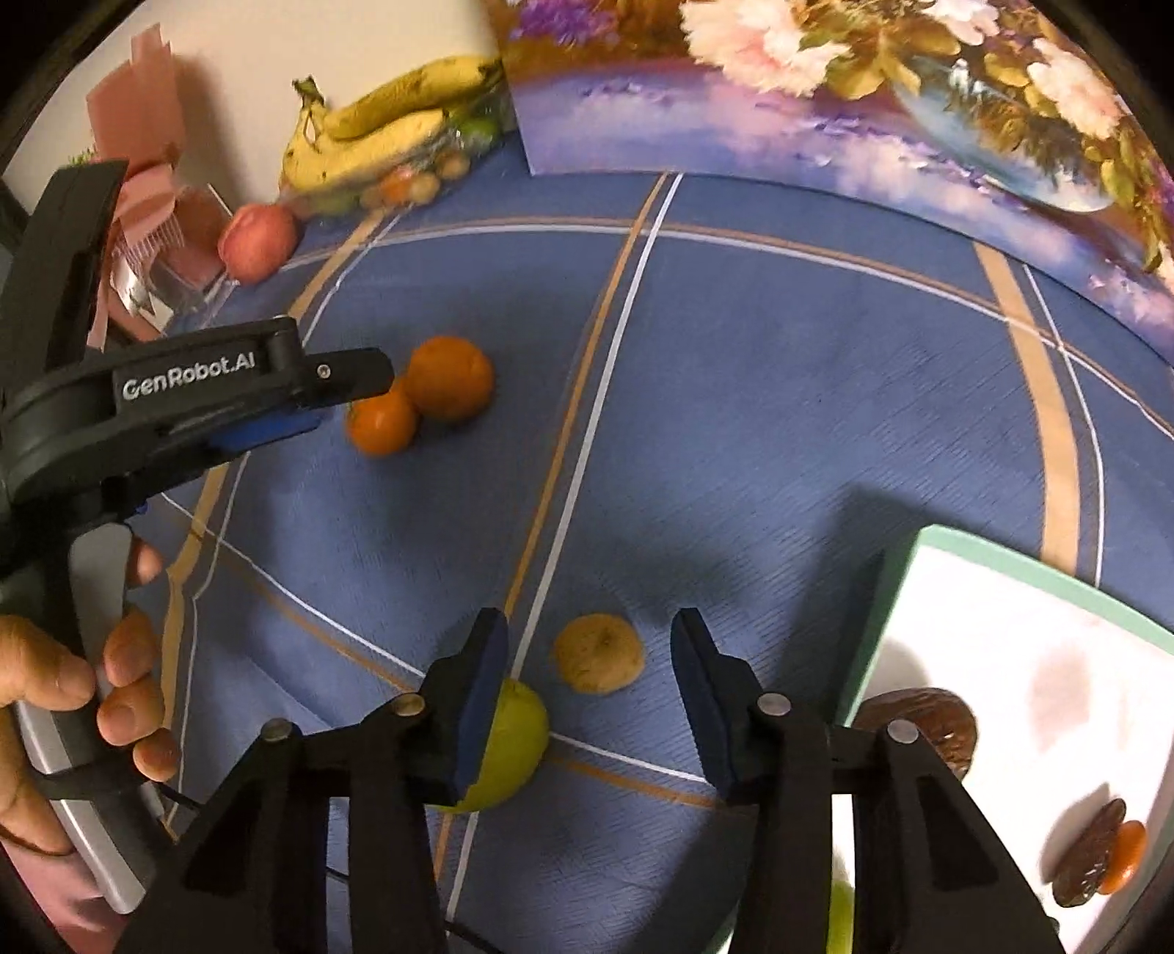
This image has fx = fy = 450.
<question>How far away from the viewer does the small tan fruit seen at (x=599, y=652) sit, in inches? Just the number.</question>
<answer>5</answer>
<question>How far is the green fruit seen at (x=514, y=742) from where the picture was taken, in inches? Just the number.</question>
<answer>4</answer>
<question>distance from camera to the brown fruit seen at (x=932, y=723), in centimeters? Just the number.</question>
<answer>8</answer>
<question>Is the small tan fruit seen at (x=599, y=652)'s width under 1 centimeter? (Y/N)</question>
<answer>N.</answer>
